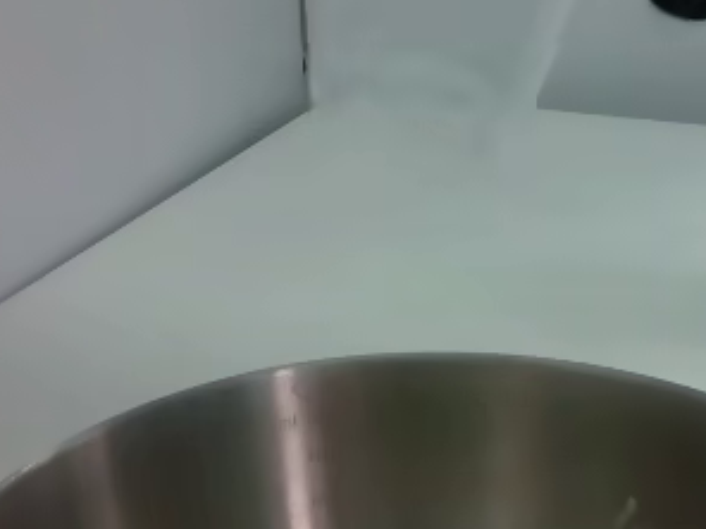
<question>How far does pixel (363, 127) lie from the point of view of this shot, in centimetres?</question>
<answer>85.1 cm</answer>
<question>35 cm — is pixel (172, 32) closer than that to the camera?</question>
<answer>nope</answer>
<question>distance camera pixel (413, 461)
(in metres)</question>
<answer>0.397 m</answer>
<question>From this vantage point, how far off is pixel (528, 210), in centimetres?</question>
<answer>72.2 cm</answer>
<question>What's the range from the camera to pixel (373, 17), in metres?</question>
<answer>0.902 m</answer>
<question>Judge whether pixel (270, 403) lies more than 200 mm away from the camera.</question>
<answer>yep</answer>
